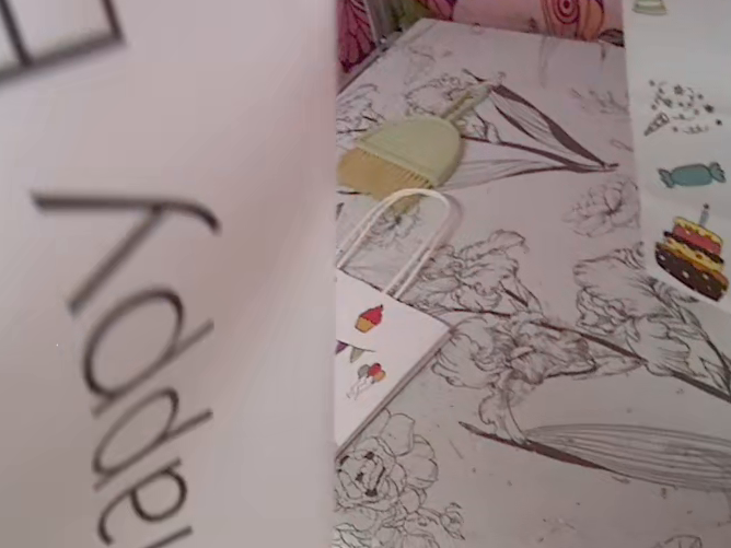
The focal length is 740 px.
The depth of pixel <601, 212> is 0.62m.
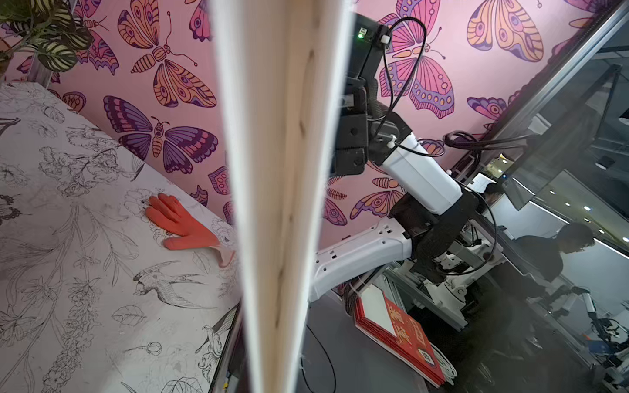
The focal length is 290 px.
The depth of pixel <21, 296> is 0.32m.
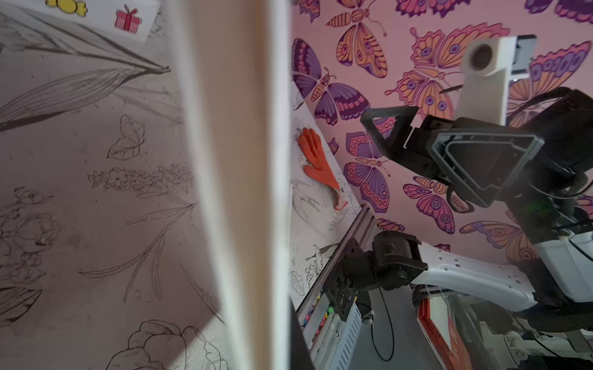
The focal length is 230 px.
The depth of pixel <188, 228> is 0.29m.
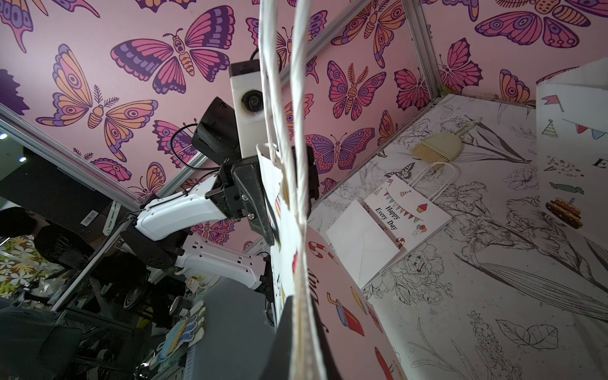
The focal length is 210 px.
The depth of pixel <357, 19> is 0.63m.
